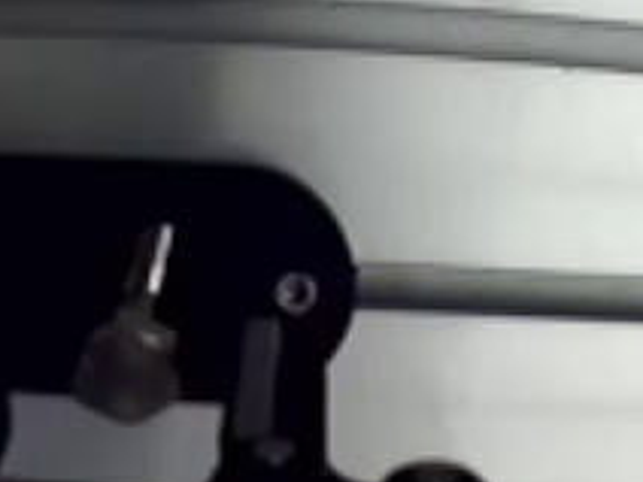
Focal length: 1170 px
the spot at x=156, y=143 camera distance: 22.0 centimeters
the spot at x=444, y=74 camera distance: 21.9 centimeters
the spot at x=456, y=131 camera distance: 22.1 centimeters
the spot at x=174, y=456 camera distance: 23.4 centimeters
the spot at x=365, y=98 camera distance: 22.0 centimeters
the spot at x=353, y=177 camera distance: 22.2 centimeters
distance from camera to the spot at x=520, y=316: 23.0 centimeters
